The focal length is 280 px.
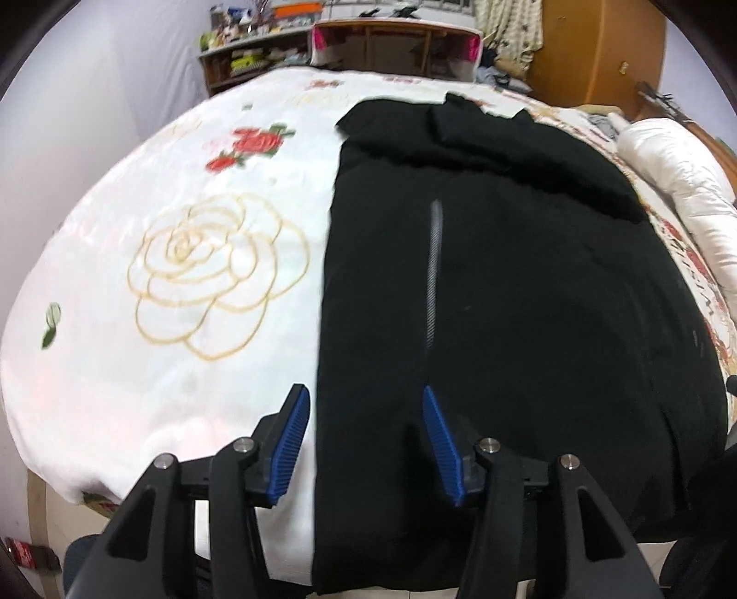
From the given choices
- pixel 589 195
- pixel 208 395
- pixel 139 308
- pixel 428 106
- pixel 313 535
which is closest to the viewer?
pixel 313 535

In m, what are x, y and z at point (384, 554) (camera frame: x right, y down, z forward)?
(0.009, 0.113, 0.099)

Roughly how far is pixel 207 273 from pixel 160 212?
13.7cm

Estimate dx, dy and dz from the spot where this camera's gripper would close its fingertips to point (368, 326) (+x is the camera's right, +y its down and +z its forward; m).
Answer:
(0.002, -0.029, 0.044)

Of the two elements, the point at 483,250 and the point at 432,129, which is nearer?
the point at 483,250

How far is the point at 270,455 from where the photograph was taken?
0.230 ft

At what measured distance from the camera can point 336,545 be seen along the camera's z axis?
107 millimetres

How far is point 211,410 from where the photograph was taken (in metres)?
0.160

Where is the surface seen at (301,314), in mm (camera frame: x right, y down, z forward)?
(-47, -1, 205)

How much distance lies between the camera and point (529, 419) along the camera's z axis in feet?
0.451

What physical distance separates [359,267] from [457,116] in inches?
11.24

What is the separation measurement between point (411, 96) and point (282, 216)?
2.208ft

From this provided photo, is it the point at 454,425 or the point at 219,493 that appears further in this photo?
the point at 454,425

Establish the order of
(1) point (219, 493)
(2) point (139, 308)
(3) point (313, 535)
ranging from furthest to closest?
(2) point (139, 308)
(3) point (313, 535)
(1) point (219, 493)

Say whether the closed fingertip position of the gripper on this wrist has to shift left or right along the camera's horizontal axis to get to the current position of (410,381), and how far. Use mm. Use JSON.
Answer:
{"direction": "right", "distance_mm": 26}

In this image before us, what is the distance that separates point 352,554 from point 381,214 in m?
0.234

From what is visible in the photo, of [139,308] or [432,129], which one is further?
[432,129]

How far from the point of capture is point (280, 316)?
20.3 centimetres

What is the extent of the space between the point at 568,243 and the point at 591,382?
0.131 m

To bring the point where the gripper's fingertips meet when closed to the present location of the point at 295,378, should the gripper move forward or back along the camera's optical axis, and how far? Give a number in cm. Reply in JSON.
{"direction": "forward", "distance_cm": 4.7}

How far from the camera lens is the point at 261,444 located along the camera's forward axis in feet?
0.243

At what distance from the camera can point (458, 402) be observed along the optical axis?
0.150m

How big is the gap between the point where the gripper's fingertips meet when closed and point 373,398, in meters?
0.021

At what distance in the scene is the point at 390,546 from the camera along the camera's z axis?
0.100 m

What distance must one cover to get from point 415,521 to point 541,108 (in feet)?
4.763

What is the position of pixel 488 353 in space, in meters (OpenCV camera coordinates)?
(0.079, 0.024, 0.169)

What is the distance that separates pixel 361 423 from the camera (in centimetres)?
13.9
